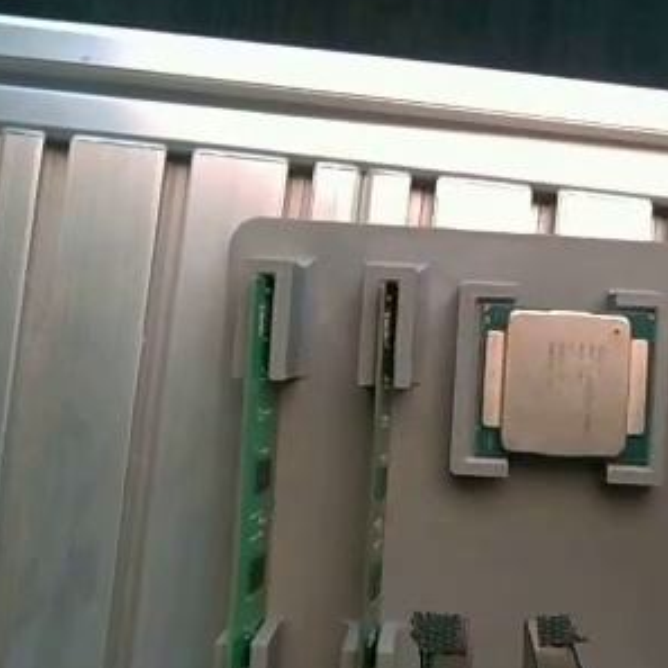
Would the square silver-capped processor sit on the right once the photo is rotated through 180 degrees? Answer in JSON.
Answer:
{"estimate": "no"}
Which direction, right or left, would you tug the square silver-capped processor to get it farther from the middle of the image? Answer in JSON.
Answer:
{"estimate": "right"}
